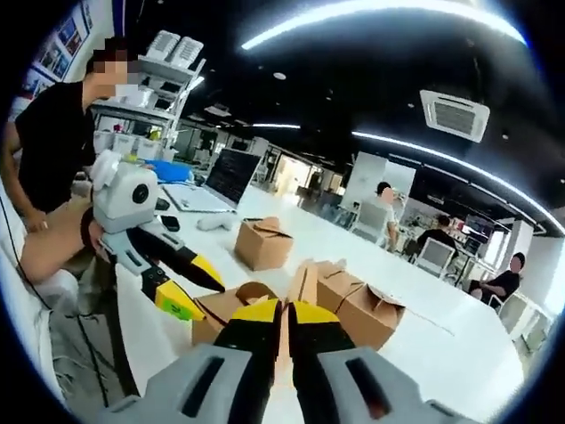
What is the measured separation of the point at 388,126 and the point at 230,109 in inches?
169.09

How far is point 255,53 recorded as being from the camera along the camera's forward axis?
2.164m

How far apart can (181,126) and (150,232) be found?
6.398 meters

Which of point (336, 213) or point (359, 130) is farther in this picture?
point (336, 213)

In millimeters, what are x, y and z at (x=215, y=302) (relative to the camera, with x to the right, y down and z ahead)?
(-68, 91, 165)

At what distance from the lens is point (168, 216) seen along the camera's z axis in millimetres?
476

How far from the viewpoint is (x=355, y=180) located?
497.2cm

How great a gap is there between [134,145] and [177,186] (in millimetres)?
1437

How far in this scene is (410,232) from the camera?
8.822 ft

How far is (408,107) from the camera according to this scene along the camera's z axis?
79.68 inches

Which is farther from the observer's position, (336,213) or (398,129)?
(336,213)

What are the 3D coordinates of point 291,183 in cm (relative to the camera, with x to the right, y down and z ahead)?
(24.9, -78.9, 522.3)

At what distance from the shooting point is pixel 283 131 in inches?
197.95

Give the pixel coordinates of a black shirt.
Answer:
[51, 141]

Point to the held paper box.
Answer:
(230, 310)

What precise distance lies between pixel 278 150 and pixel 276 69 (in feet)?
8.700

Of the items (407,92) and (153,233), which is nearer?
(153,233)

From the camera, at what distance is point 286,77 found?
2717 millimetres

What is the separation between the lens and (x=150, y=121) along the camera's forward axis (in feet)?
6.371
